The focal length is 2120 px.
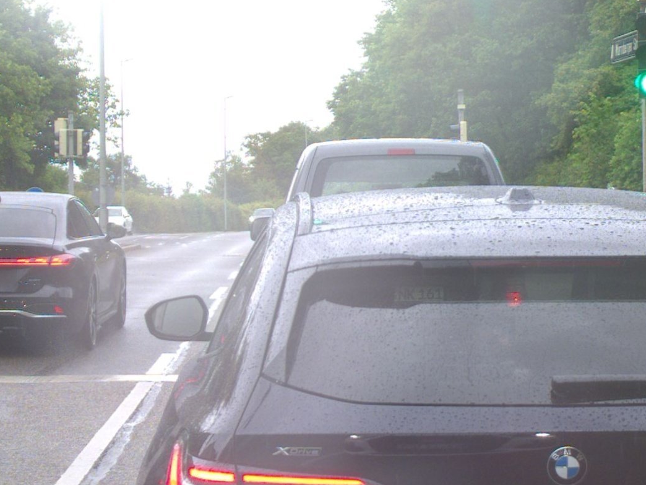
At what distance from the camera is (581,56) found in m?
63.4

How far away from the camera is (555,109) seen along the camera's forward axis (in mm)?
65893

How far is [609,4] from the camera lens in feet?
207

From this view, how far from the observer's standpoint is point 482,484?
4.20 metres

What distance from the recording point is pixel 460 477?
427 centimetres

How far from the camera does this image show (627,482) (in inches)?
167

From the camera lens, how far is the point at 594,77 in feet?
194

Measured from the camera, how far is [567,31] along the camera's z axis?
64766 millimetres

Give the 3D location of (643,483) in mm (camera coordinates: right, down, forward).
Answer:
(641, 478, 4236)

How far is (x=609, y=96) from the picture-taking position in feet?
191
